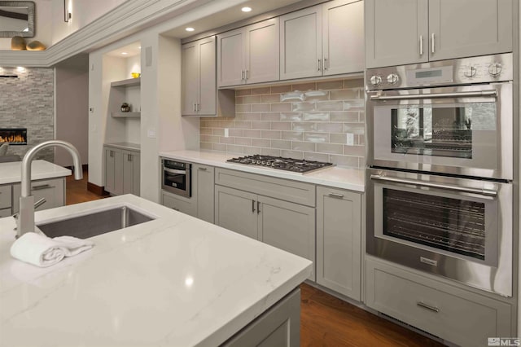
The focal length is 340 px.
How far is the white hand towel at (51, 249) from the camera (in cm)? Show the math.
Endpoints: (16, 239), (91, 247)
Physical span: about 23.7 cm
Apparent span = sqrt((91 - 16)^2 + (247 - 239)^2) = 75 px
Distance from the camera = focal length * physical span / apparent span = 340 * 23.7 / 75 = 107.4 cm
